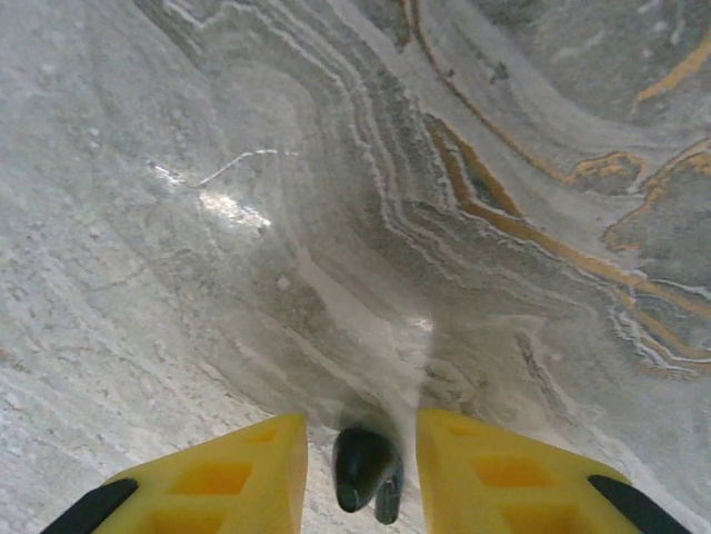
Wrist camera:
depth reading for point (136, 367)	9.9 cm
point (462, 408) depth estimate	9.1 cm
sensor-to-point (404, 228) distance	7.3 cm
